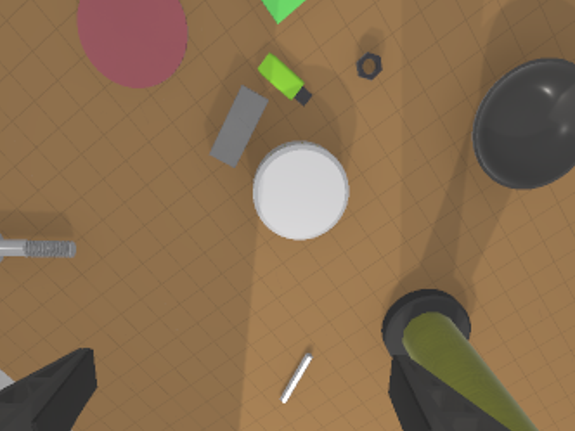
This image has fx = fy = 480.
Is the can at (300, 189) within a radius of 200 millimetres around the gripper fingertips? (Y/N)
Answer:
N
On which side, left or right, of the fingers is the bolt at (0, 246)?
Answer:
Confirmed: left.
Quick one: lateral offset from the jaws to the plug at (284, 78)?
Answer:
About 1.8 centimetres to the right, I think.
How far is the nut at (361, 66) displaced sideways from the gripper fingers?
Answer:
8.2 centimetres to the right, roughly.
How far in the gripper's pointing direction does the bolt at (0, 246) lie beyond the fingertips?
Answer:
About 28.2 centimetres.
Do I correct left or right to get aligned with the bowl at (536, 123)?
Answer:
I'm going with right.
